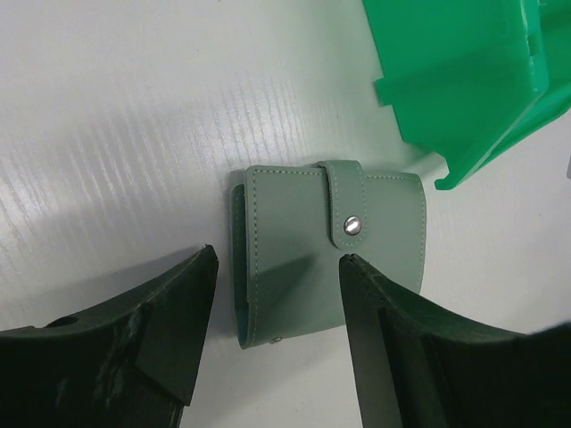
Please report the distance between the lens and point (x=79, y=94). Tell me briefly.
The depth at point (x=79, y=94) is 12.5 cm.
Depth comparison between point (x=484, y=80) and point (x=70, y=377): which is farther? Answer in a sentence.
Between point (x=484, y=80) and point (x=70, y=377), the one lying at greater depth is point (x=484, y=80).
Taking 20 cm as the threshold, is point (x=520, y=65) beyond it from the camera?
No.
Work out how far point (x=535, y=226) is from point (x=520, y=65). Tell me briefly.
The 3D distance between point (x=535, y=226) and point (x=520, y=65) comes to 19.6 cm.
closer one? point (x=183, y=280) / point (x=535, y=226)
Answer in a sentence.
Of point (x=183, y=280) and point (x=535, y=226), the one in front from the camera's view is point (x=183, y=280).
